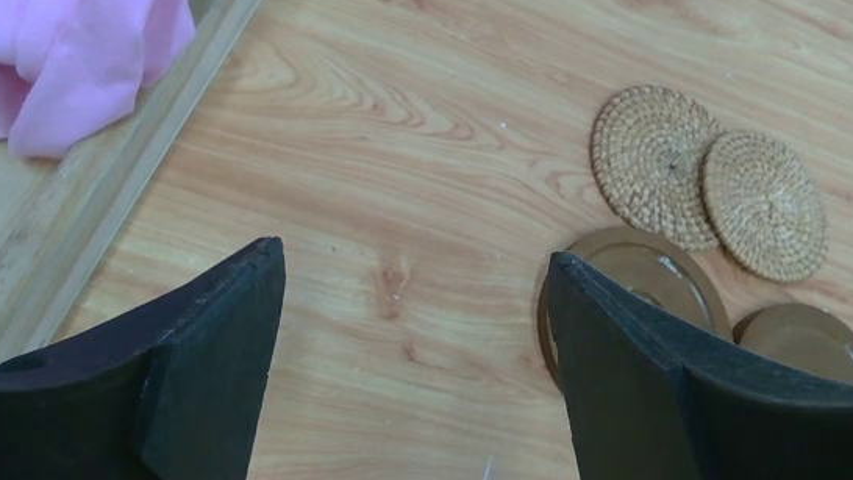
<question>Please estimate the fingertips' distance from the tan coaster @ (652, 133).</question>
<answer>Distance from the claw tips to the tan coaster @ (652, 133) is estimated at 27.0 cm.</answer>
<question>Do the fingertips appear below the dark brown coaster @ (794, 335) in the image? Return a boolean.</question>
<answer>False.</answer>
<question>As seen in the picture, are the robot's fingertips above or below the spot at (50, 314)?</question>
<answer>In the picture, the robot's fingertips are above the spot at (50, 314).</answer>
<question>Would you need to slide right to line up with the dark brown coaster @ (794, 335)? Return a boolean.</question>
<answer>True</answer>
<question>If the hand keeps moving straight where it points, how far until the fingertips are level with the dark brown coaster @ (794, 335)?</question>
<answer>Moving straight along its axis, the tool tip reaches the level of the dark brown coaster @ (794, 335) after 7.6 cm.</answer>
